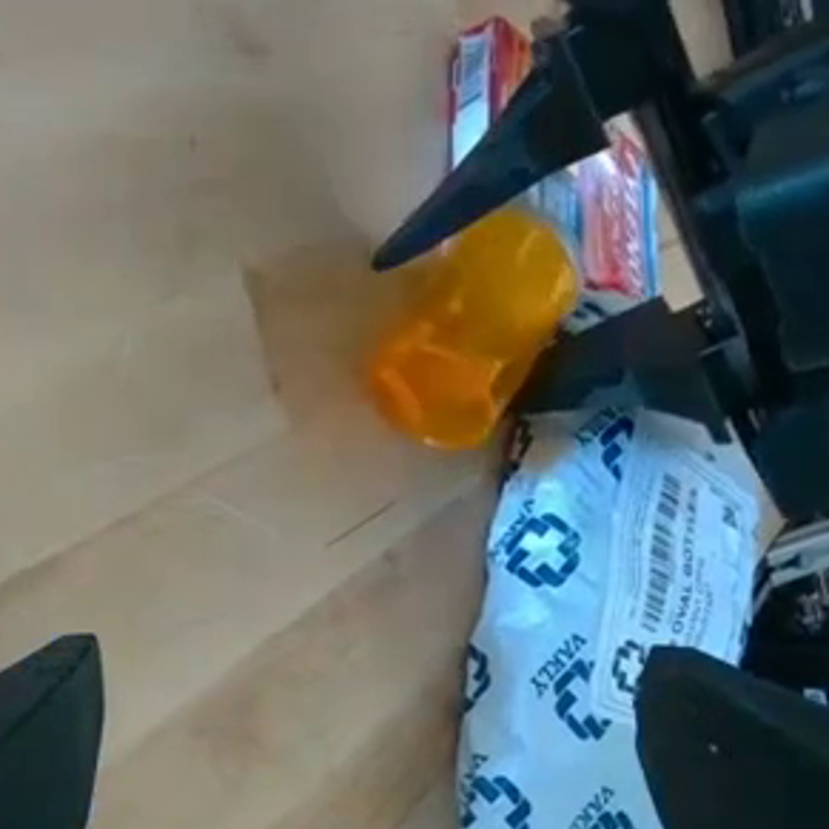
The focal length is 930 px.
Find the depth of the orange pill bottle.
29.5cm.
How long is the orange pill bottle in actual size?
8.5cm.
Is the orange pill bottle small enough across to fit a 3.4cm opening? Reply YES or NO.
NO.
